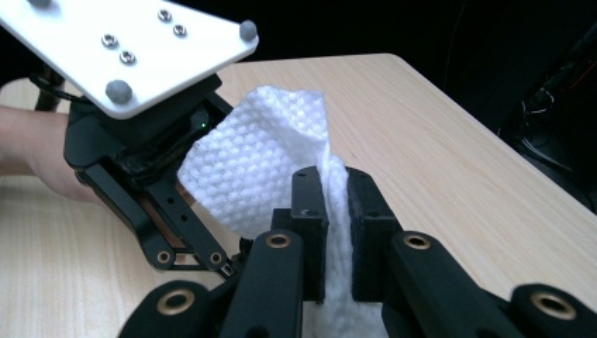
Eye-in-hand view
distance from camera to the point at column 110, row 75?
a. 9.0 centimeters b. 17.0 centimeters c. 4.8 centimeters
a.
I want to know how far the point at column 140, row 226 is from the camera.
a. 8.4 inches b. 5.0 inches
b.
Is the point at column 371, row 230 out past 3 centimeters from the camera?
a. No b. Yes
b.
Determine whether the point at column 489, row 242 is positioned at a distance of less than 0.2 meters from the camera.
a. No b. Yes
a.
